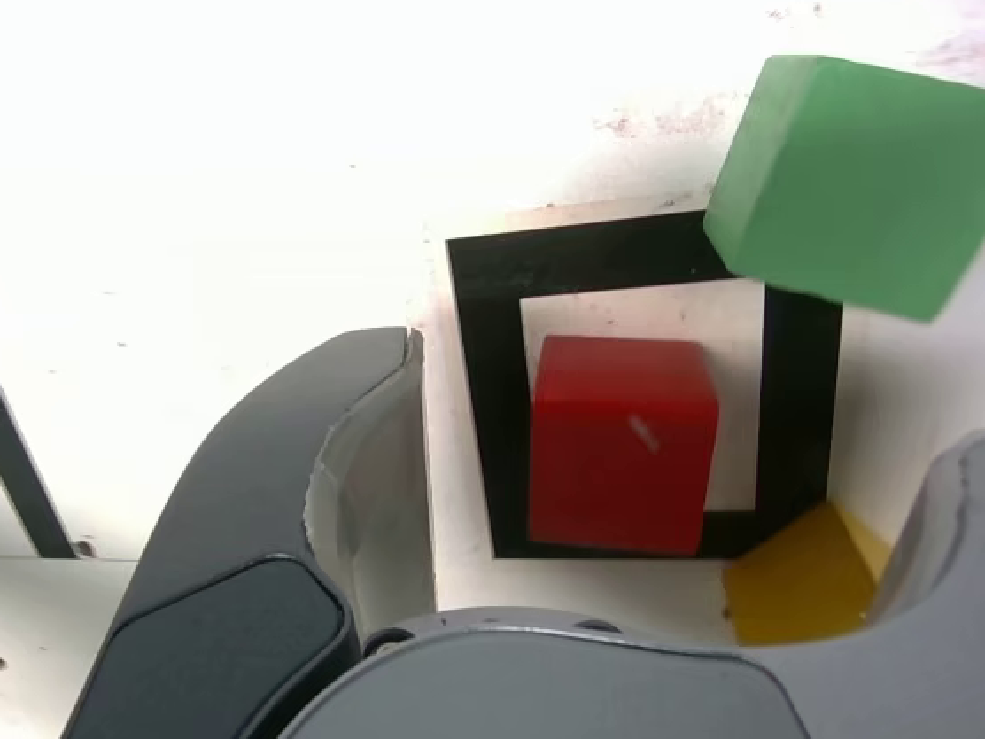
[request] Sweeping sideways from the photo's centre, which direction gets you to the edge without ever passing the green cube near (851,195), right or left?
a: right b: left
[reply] b
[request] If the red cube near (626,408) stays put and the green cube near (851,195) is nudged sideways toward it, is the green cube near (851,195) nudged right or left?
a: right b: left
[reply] b
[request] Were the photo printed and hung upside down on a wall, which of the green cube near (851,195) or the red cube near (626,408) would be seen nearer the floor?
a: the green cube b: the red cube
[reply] a
